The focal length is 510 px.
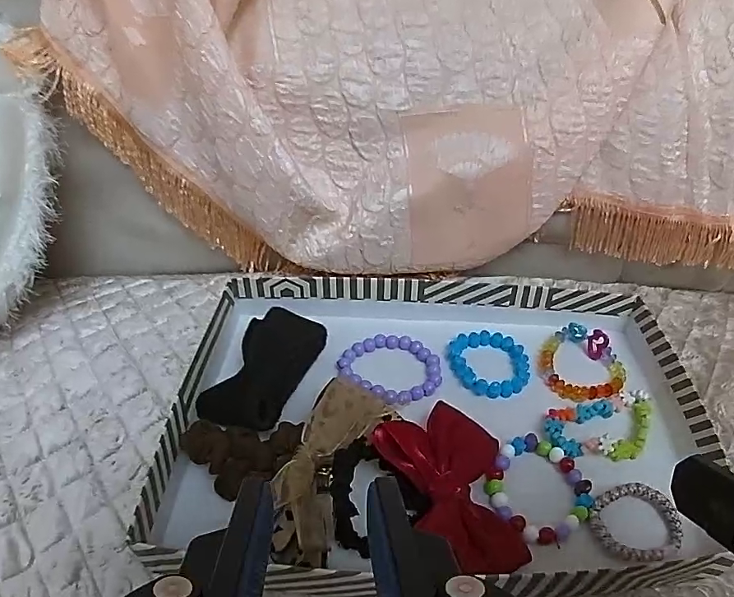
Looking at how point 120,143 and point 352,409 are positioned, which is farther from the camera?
point 120,143

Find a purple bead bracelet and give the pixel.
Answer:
(351, 358)

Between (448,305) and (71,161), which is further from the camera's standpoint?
(71,161)

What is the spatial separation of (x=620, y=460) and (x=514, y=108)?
27.3 cm

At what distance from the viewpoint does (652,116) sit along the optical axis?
363 mm

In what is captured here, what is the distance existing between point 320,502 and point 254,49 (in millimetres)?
362

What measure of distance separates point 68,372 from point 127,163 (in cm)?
21.0

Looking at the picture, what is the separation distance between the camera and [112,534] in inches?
9.40

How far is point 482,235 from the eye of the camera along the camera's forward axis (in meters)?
0.414

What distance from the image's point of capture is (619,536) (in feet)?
0.773

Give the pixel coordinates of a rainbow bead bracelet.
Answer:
(581, 386)

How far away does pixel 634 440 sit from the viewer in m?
0.294

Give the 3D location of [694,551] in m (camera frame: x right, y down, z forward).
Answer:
(0.196, 0.137, 0.221)

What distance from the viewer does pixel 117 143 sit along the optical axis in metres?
0.429

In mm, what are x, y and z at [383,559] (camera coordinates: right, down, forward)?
(4, 50, 88)

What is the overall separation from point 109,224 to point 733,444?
605 millimetres

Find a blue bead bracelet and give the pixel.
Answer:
(457, 369)

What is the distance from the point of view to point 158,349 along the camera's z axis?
375mm

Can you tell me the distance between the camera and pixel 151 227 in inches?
19.01

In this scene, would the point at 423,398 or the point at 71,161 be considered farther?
the point at 71,161

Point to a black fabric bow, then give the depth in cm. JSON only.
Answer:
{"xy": [268, 369], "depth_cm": 29.6}

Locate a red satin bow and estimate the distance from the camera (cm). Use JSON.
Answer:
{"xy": [453, 469], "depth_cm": 25.6}
